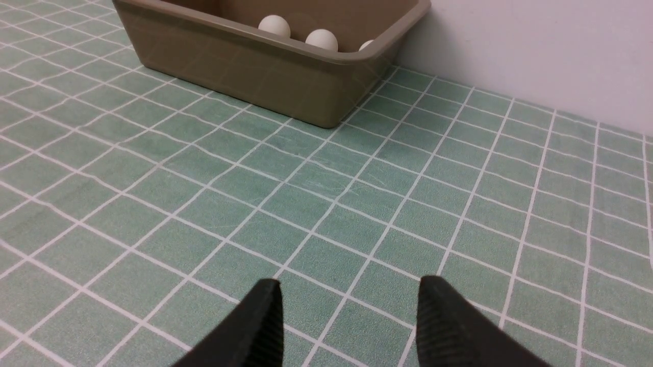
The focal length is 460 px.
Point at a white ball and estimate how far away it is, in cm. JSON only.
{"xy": [323, 37], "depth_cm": 54.8}
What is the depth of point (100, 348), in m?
0.259
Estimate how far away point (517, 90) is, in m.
0.547
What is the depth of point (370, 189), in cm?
39.0
